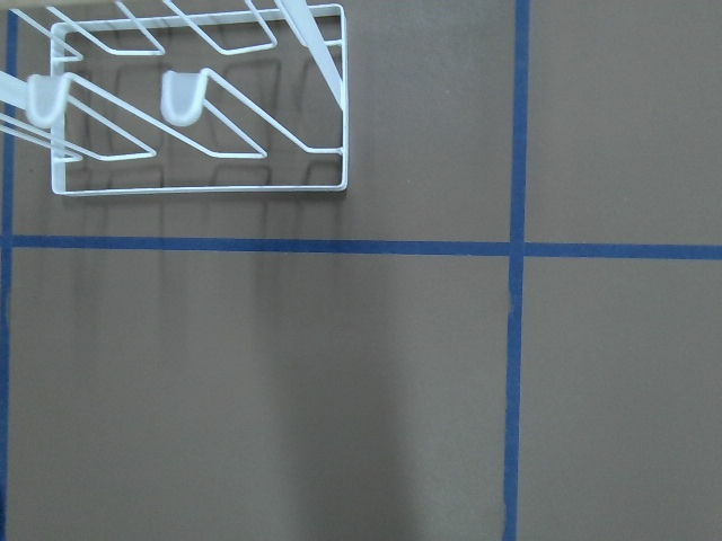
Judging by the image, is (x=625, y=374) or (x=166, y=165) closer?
(x=625, y=374)

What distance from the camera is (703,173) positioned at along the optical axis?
0.355 m

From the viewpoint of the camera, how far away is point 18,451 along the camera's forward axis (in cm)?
41.9

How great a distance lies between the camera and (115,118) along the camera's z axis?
1.332 ft

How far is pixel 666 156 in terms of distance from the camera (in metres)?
0.358

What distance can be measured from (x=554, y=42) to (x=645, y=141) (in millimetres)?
94

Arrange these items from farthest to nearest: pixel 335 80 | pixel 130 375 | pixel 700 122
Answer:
pixel 130 375 > pixel 700 122 > pixel 335 80

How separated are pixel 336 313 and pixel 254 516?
0.548 feet

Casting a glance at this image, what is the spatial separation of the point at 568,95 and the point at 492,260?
12.7 cm

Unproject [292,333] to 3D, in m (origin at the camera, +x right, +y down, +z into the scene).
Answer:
(-0.052, 0.048, 0.391)

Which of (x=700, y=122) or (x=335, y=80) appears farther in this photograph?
(x=700, y=122)

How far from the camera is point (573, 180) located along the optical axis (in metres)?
0.366

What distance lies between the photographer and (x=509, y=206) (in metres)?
0.371

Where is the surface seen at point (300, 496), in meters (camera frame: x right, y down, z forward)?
(-0.046, 0.171, 0.390)

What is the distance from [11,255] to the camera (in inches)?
16.47

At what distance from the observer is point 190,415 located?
40.1 cm

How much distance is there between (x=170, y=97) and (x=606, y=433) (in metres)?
0.346

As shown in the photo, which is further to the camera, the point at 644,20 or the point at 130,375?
the point at 130,375

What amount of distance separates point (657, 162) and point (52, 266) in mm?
459

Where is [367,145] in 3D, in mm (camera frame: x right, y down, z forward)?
(4, -90, 382)

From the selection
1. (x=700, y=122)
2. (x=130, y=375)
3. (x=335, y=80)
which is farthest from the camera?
(x=130, y=375)

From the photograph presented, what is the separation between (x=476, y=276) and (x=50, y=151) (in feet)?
1.137

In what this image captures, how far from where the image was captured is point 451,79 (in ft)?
1.233
